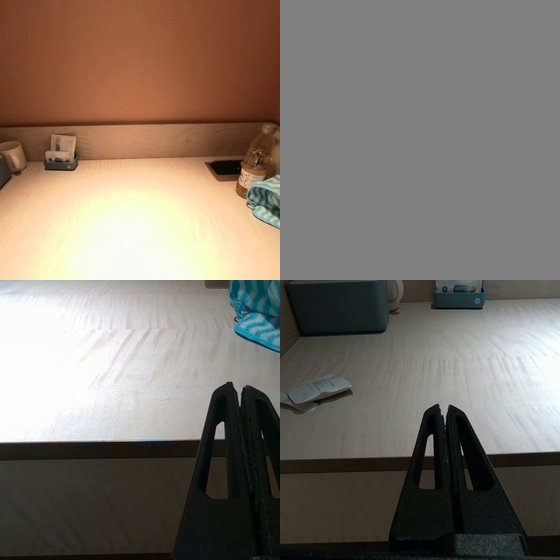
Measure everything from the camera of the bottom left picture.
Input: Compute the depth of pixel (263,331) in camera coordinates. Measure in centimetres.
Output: around 37.1 centimetres
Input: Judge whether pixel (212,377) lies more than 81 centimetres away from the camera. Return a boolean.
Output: false
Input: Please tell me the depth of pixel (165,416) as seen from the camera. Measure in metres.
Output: around 0.287 metres
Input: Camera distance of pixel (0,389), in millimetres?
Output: around 352 millimetres
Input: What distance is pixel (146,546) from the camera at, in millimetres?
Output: around 359 millimetres
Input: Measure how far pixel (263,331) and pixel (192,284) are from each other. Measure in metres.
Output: around 0.216 metres
